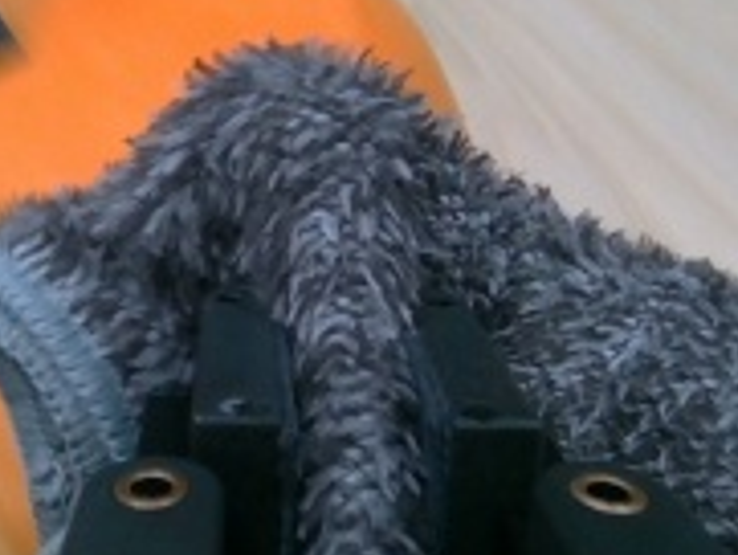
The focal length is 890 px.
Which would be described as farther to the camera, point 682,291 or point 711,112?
point 711,112

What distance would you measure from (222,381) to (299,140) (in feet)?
0.130

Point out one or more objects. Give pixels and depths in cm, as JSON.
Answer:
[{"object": "grey fuzzy cloth", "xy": [356, 324], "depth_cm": 9.2}]

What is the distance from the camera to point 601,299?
0.111m

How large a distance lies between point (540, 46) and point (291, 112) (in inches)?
8.08

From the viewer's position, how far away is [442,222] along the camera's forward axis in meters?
0.116

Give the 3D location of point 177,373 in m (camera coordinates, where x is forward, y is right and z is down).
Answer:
(0.096, -0.021, 0.011)

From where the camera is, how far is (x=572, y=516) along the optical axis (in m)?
0.071

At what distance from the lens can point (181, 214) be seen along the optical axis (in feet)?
0.338

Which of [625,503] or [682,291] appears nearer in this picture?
[625,503]

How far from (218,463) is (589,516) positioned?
3.0cm

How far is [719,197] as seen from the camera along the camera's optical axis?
0.259 metres

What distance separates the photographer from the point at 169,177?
10.6 cm

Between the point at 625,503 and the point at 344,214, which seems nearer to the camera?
the point at 625,503

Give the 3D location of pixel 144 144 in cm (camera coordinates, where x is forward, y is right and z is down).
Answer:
(11.3, -2.9, -1.7)

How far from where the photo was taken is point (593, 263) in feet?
0.382

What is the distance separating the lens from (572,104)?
0.924ft

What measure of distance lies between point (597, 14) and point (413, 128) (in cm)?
22.2
